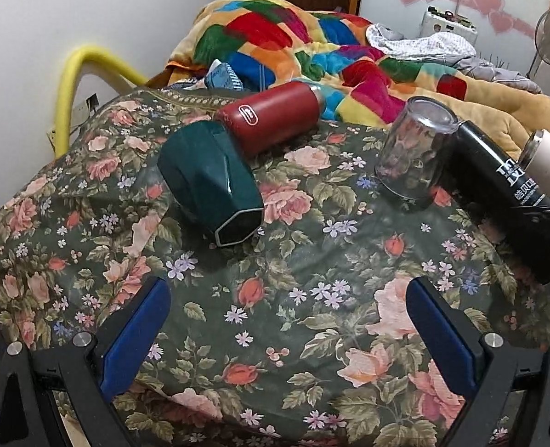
**Question:** How far do you reckon the green faceted cup seen at <210, 184> is from the patchwork quilt seen at <311, 37> (meters)?
**Answer:** 0.789 m.

**Question:** If I'm looking through this camera, how far away is the yellow padded rail seen at <65, 95> (meters)?
**Answer:** 0.819 m.

**Question:** camera to pixel <138, 323> distance pls
In meters, please.
**Answer:** 0.086 m.

**Question:** Distance from camera to the green faceted cup seen at <210, 184>: does it exceed 0.3 m? Write 1 for yes and 0 for no.
**Answer:** 0

**Question:** Does the red flask seen at <274, 117> or the floral-covered table seen at <311, 317> sit farther from the camera?
**Answer:** The red flask.

**Question:** Pixel <310, 165> — depth (meters)?
**Answer:** 0.293 m.

**Question:** Which is the far one, the patchwork quilt seen at <311, 37> or pixel <288, 427>?
**Answer:** The patchwork quilt seen at <311, 37>.

